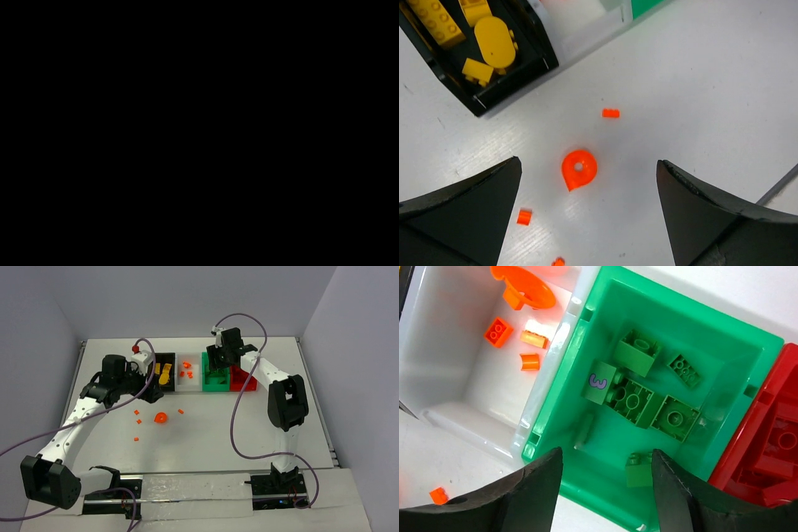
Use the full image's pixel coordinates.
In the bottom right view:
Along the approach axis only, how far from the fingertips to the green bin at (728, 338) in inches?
approx. 2.5 in

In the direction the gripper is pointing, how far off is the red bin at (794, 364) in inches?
approx. 1.6 in

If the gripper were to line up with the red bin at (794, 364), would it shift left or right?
right

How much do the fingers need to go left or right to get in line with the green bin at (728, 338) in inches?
right by 3.0 in

